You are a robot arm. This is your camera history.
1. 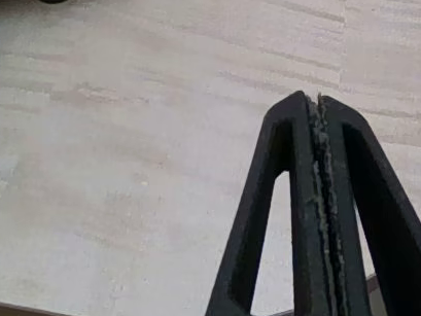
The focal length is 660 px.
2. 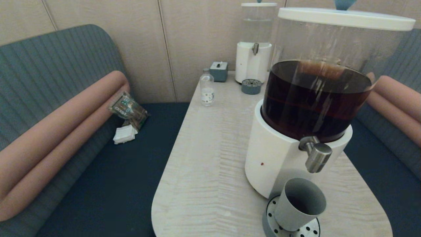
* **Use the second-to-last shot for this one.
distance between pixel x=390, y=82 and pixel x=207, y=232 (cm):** 12
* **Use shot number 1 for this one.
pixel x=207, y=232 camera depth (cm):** 26
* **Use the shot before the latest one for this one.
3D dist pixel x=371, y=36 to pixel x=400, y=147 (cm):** 7
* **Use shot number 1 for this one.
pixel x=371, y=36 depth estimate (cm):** 33
